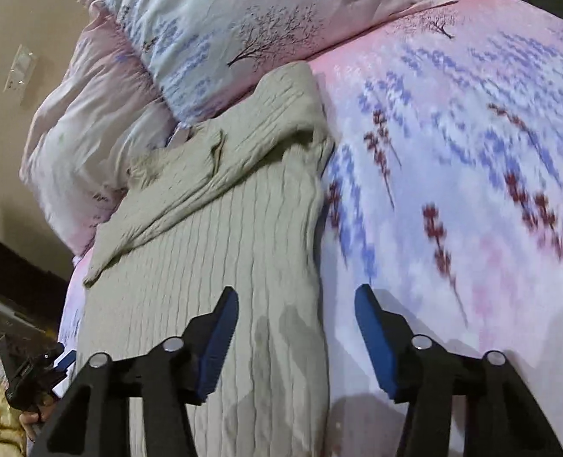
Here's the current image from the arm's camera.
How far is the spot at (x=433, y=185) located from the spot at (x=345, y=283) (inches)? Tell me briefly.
I'd say 2.7 inches.
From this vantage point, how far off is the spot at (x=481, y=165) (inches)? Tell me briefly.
Estimated at 4.3 inches.
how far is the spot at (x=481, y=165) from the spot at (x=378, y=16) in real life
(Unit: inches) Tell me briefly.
That's roughly 11.0 inches.
